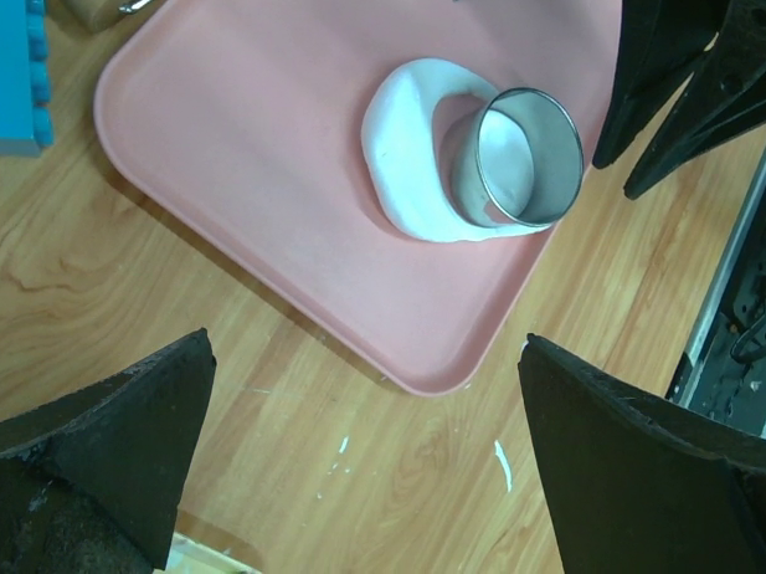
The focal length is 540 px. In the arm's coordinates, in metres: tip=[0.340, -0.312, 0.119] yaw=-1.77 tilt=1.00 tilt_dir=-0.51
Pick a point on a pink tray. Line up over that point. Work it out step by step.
Pink tray: at (242, 80)
Going straight down, the gripper lands at: (266, 326)
Error right in the image ≈ -0.014 m
Error up in the image ≈ 0.109 m
Image right, in the arm's axes = (cos(yaw), sin(yaw)) = (cos(-1.77), sin(-1.77)) = (-0.198, -0.980)
Image up, in the arm's axes = (-sin(yaw), cos(yaw)) = (0.980, -0.198)
Move = error right × image right + error up × image up = -0.014 × (-0.198, -0.980) + 0.109 × (0.980, -0.198) = (0.110, -0.008) m
Goal = tip + move = (0.340, -0.312) + (0.110, -0.008) = (0.450, -0.320) m
Distance to move = √(0.110² + (-0.008)²) = 0.110 m
Lined up already (within 0.02 m)? 0.110 ≥ 0.02, so no
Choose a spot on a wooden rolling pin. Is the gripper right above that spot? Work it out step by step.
Wooden rolling pin: at (96, 11)
Going straight down, the gripper lands at: (266, 326)
Error right in the image ≈ -0.072 m
Error up in the image ≈ 0.114 m
Image right, in the arm's axes = (cos(yaw), sin(yaw)) = (cos(-1.77), sin(-1.77)) = (-0.198, -0.980)
Image up, in the arm's axes = (-sin(yaw), cos(yaw)) = (0.980, -0.198)
Move = error right × image right + error up × image up = -0.072 × (-0.198, -0.980) + 0.114 × (0.980, -0.198) = (0.126, 0.048) m
Goal = tip + move = (0.340, -0.312) + (0.126, 0.048) = (0.466, -0.264) m
Distance to move = √(0.126² + 0.048²) = 0.135 m
Lined up (within 0.02 m)? 0.135 ≥ 0.02, so no
